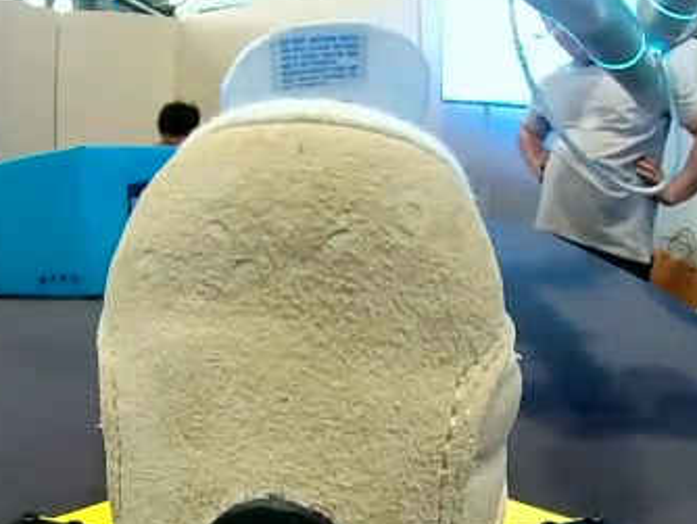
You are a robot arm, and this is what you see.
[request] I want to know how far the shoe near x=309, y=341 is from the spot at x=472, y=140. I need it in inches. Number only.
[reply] 78.5
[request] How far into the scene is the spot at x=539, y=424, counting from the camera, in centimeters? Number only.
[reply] 19.3
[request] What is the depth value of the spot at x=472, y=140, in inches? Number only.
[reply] 74.3
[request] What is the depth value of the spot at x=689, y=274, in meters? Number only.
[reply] 1.379
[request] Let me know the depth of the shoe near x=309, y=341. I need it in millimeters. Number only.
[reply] 58
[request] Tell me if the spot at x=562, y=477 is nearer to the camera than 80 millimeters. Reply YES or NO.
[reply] NO
